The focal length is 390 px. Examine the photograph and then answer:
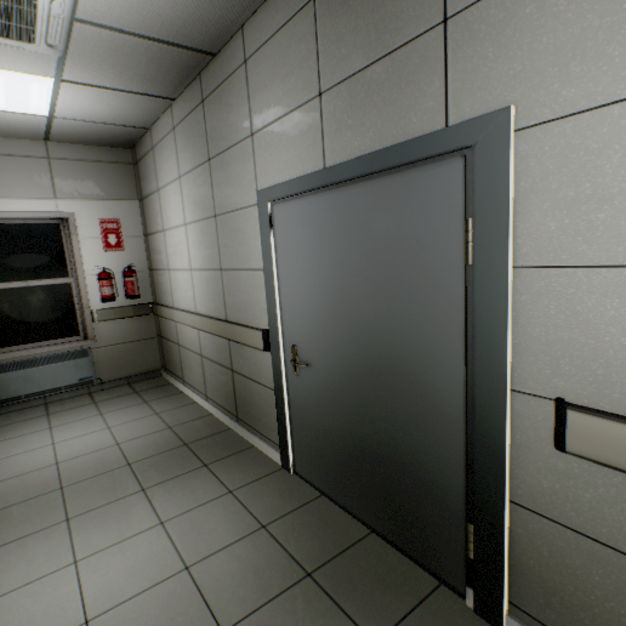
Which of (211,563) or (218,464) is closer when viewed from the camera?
(211,563)

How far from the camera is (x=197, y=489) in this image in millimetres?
2971

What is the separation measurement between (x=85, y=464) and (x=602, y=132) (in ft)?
13.7

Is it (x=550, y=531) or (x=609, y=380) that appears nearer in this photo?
(x=609, y=380)

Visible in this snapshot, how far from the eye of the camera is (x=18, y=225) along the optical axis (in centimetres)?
495

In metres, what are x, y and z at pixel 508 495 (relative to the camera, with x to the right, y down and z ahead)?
(0.83, 0.77, 1.62)

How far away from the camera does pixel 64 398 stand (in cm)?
524

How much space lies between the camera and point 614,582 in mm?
1344

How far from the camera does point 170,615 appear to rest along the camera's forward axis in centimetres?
193

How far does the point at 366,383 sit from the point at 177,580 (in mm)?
1502

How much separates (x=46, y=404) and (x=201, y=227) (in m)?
3.35

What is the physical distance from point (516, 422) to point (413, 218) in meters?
0.97

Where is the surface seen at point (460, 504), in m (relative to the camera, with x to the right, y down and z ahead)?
(0.69, 0.89, 1.81)

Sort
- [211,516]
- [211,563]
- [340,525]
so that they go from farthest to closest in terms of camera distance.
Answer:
[211,516] > [340,525] > [211,563]

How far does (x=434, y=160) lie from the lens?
166 cm

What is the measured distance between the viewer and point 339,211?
7.15 feet

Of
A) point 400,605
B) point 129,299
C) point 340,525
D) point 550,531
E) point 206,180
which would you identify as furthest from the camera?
point 129,299

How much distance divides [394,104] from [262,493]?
2.64 m

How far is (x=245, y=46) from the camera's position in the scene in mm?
2732

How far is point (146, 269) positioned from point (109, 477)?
3.27 m

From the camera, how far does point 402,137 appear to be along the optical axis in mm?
1787

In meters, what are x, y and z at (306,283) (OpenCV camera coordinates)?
(-0.04, -0.20, 2.54)
